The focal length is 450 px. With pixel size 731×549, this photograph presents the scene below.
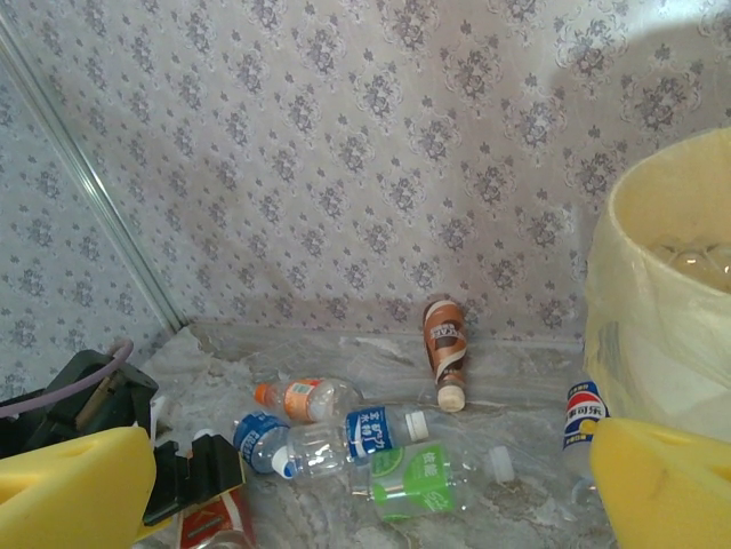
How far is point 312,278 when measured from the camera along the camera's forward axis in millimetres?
759

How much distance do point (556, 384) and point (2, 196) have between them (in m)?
0.883

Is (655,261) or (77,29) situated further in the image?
(77,29)

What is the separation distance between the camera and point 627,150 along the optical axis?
0.466 metres

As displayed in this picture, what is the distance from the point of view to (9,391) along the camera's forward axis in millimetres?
724

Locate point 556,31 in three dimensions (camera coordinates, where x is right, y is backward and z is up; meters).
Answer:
(0.187, -0.434, 0.239)

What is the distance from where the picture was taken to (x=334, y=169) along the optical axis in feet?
2.044

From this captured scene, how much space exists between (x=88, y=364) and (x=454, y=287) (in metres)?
0.462

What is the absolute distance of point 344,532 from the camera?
461mm

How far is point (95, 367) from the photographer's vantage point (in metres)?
0.357

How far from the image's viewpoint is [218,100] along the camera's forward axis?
63.7 centimetres

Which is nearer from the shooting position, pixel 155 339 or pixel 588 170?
pixel 588 170

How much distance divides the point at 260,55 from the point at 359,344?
0.443 metres

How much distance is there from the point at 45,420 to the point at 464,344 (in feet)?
1.505

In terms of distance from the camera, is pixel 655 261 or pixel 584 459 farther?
pixel 584 459

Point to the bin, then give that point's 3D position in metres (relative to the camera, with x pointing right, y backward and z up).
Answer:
(656, 332), at (0.148, -0.226, -0.029)

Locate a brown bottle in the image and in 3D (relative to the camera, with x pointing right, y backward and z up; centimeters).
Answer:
(443, 349), at (10.1, -58.7, -9.8)

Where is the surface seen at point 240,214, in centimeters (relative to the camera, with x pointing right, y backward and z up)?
(-21.1, -74.5, 10.1)

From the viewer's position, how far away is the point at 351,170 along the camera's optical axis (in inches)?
24.14
